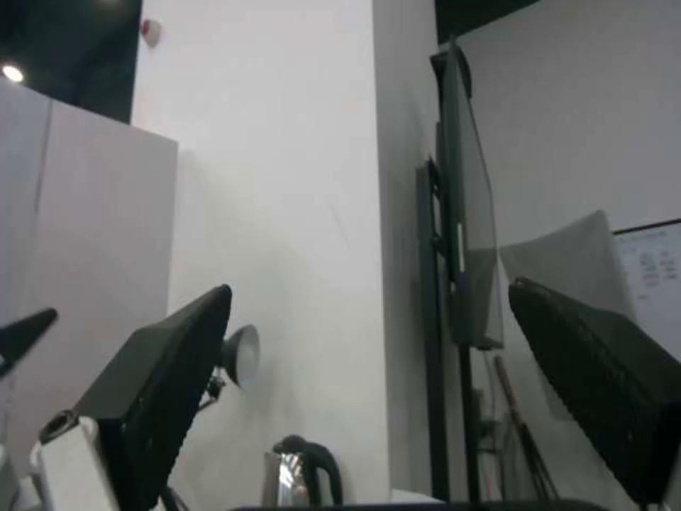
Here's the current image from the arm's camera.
Query: Pixel (283, 190) — depth?
Result: about 39.0 inches
Query: how far away is pixel (415, 109) from the camera in this shot
Result: about 46.5 inches
Query: Which is the more distant of pixel (137, 294) and pixel (526, 90)?
Result: pixel (526, 90)
